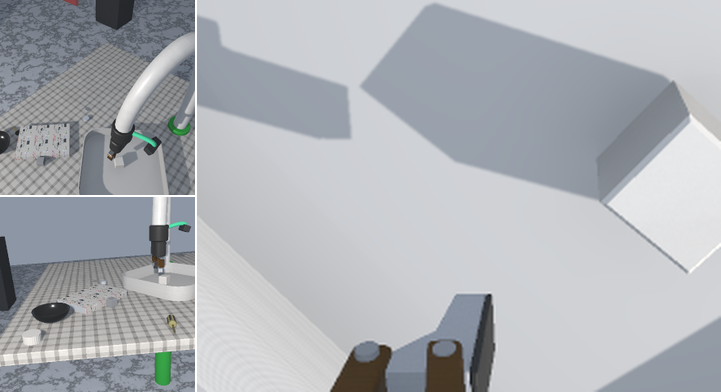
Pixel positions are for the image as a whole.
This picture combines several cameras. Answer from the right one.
Quick check: how far is the block at 682,179 from pixel 533,128?
A. 2.0 inches B. 1.2 inches
A
Estimate depth: the block at 682,179.
A. 6.5 inches B. 9.3 inches
A
How far does pixel 533,128 lie from the point of view of this shot?
A. 3.1 inches B. 7.9 inches C. 1.9 inches D. 4.9 inches
B
What's the distance from my viewpoint to pixel 633,206?
A. 6.7 inches B. 1.2 inches C. 3.8 inches D. 2.1 inches
A
Give me the direct distance from pixel 241,376 to pixel 674,61.
A. 3.0 inches B. 1.5 inches C. 11.0 inches D. 5.7 inches
D
How far does the camera sit from pixel 674,61?
A. 16.9 inches B. 25.7 inches C. 7.3 inches D. 11.1 inches
C
I'd like to know the distance between pixel 633,206 and pixel 198,293.
A. 2.7 inches B. 4.8 inches
B
Depth reading at pixel 198,293?
A. 8.3 inches B. 4.2 inches
A
